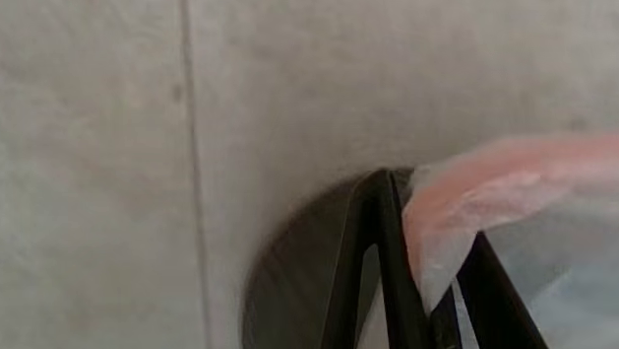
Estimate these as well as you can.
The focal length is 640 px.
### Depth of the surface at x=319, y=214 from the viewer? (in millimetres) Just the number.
403

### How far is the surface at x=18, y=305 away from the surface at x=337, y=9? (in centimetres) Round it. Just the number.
26

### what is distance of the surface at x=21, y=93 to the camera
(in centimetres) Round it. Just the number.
37

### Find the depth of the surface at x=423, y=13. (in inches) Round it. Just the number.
15

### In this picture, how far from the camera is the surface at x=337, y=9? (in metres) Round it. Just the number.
0.38

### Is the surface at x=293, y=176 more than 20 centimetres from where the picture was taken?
Yep.

